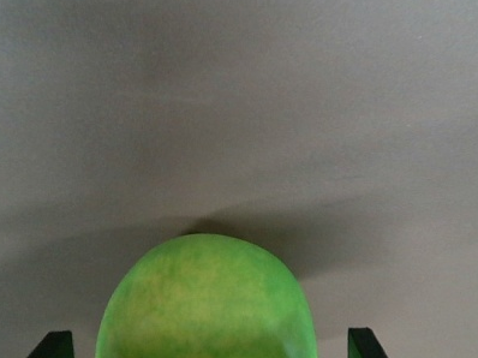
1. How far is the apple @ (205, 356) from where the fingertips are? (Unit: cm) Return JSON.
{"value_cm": 1.8}
